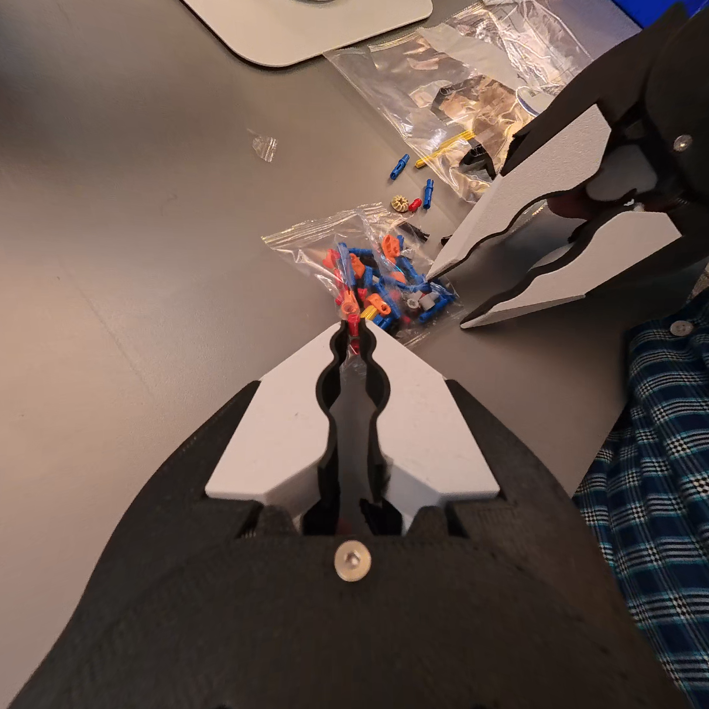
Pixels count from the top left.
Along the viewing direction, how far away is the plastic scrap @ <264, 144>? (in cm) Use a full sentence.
In this image, the depth of the plastic scrap @ <264, 144> is roughly 20.0 centimetres.
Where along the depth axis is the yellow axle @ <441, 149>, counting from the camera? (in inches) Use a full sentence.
In this image, the depth of the yellow axle @ <441, 149> is roughly 9.3 inches.
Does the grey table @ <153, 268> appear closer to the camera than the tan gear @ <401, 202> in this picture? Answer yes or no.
Yes
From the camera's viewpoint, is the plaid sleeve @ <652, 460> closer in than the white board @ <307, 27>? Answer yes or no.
Yes
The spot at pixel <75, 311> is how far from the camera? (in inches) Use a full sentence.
Looking through the camera, the spot at pixel <75, 311> is about 5.7 inches away.
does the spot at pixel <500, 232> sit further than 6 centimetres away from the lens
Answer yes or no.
Yes
